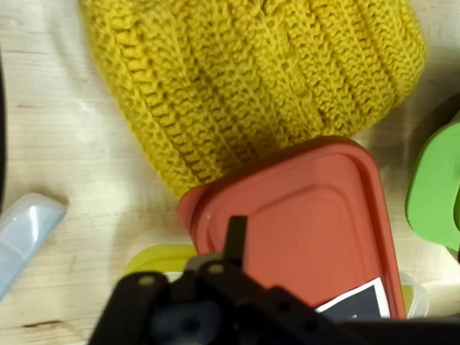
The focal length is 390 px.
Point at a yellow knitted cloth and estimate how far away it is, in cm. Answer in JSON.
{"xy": [241, 76], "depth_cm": 22.2}
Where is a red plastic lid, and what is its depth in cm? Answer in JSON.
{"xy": [310, 197], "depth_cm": 22.7}
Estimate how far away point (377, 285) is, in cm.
27.8
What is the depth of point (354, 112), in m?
0.281
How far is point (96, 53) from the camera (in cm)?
20.1
